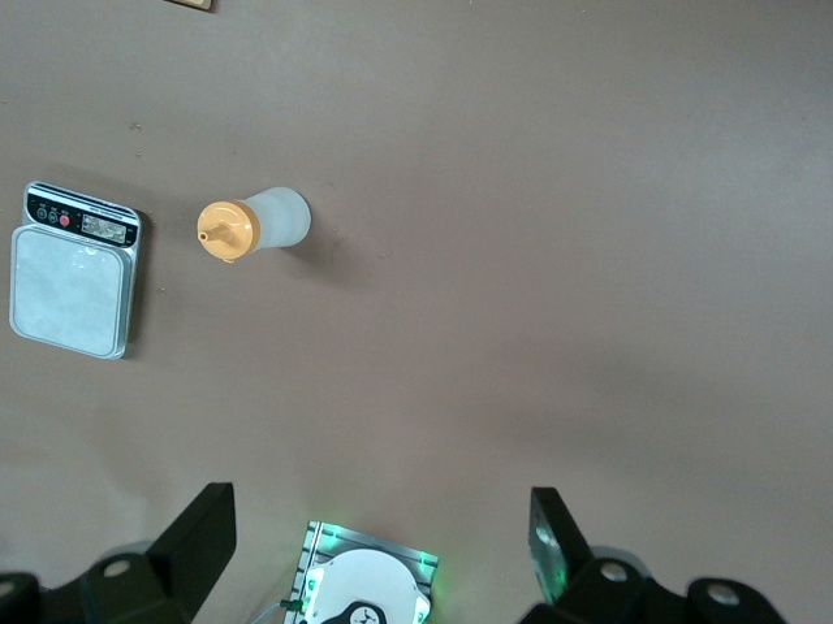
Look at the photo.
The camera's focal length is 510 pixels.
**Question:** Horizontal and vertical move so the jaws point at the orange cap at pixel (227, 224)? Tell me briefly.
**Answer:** 15.9 cm left and 10.7 cm up.

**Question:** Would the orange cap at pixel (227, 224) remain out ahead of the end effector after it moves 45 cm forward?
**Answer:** No.

